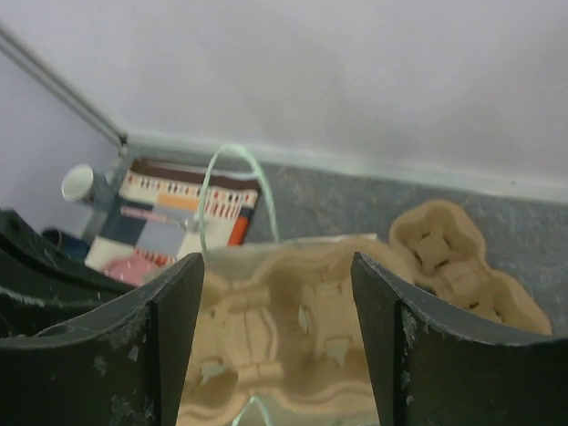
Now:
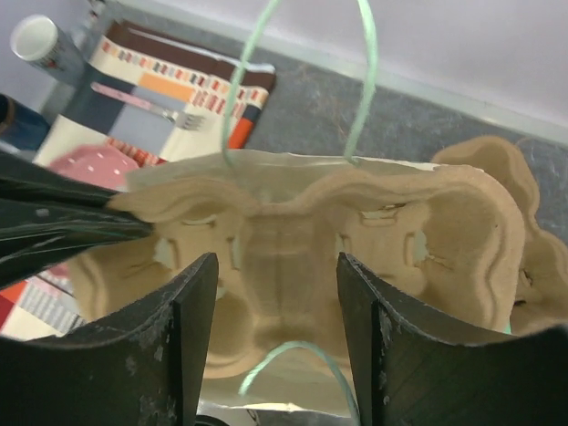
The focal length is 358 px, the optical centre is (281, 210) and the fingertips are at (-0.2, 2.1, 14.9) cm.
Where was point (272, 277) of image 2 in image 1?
[245, 336]
